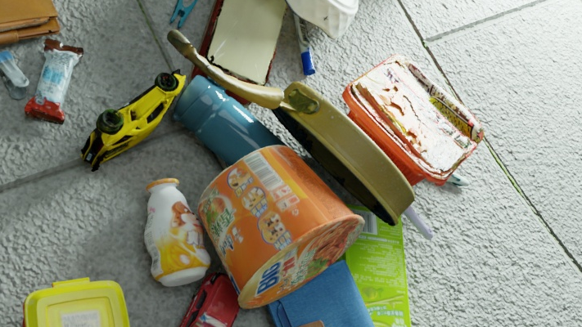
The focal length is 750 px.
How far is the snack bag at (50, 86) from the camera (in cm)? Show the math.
Edges: (64, 44), (42, 120)
Actual size ≈ 8.6 cm
Apparent size = sqrt((64 - 42)^2 + (120 - 44)^2) = 79 px
Depth = focal length * actual size / apparent size = 750 * 8.6 / 79 = 81.6 cm
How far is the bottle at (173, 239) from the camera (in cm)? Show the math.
Edges: (159, 179), (185, 284)
Actual size ≈ 11.4 cm
Apparent size = sqrt((185 - 159)^2 + (284 - 179)^2) = 108 px
Depth = focal length * actual size / apparent size = 750 * 11.4 / 108 = 79.2 cm
